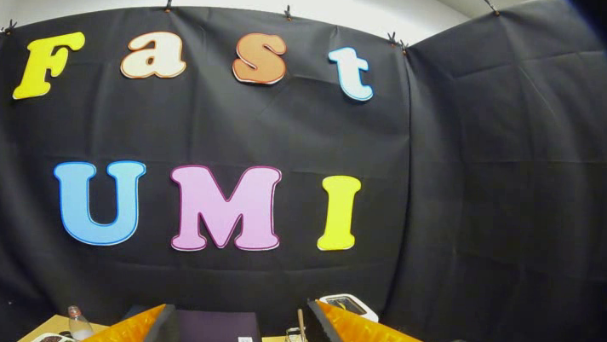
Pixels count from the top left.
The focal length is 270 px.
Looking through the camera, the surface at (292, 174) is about 936 millimetres away.
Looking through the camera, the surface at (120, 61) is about 746 millimetres away.
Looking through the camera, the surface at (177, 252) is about 785 millimetres away.
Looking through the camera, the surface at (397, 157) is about 1101 millimetres away.
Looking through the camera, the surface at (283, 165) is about 929 millimetres away.
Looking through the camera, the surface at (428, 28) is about 1298 millimetres away.
